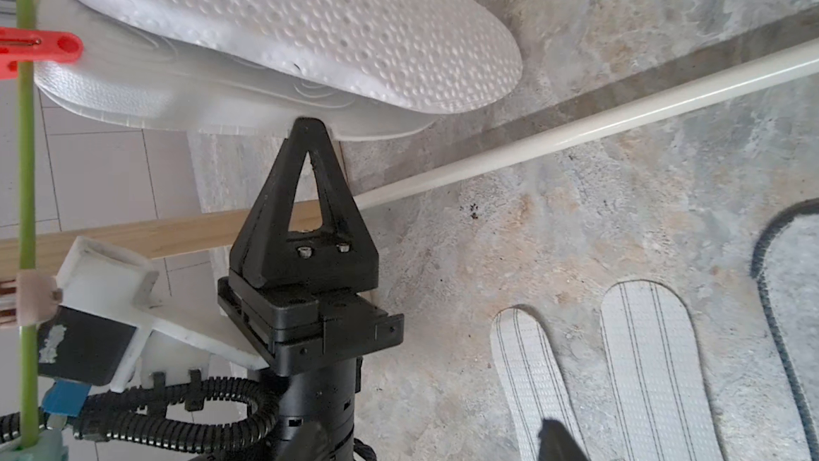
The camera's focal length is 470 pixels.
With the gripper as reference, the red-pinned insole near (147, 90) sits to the left.
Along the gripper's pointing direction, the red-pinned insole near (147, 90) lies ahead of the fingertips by 115 millimetres.
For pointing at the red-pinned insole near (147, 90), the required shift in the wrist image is up.
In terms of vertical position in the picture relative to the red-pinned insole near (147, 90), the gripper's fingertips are further down.
